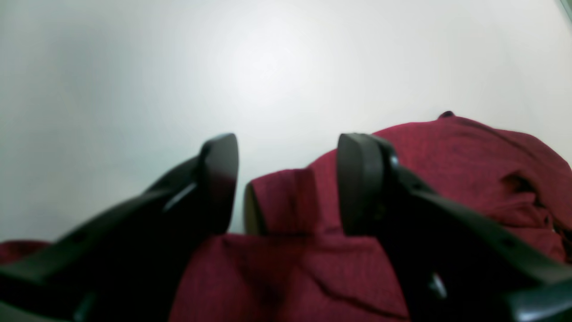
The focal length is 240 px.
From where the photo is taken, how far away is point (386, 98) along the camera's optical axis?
0.18 m

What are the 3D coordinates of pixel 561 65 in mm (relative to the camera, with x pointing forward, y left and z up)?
(309, -355, 128)

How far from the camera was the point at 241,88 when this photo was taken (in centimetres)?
13.7

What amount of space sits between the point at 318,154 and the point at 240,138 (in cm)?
5.0

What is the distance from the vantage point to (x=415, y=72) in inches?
7.63

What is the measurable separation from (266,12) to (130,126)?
0.330ft

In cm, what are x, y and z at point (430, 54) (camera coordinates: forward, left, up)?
(20.3, -11.7, 9.1)

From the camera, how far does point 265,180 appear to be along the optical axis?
0.432 ft

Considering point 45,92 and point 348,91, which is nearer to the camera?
point 45,92

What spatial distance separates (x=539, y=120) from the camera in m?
0.28

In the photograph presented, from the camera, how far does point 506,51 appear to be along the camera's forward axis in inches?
9.86

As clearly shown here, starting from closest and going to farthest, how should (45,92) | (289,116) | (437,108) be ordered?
(45,92)
(289,116)
(437,108)

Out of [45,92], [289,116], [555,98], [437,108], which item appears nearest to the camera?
[45,92]

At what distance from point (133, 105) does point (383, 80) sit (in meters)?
0.16

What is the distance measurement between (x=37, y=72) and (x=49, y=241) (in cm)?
7.2

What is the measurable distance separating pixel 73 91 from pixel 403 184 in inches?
5.52

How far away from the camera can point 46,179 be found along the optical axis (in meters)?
0.10

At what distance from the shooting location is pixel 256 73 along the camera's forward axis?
0.14m

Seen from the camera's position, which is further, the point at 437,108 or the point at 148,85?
the point at 437,108

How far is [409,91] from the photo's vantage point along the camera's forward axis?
19.0 centimetres

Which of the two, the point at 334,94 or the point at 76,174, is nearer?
the point at 76,174

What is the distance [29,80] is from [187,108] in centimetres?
6.2

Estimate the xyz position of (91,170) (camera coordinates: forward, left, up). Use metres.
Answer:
(0.107, 0.088, -0.003)
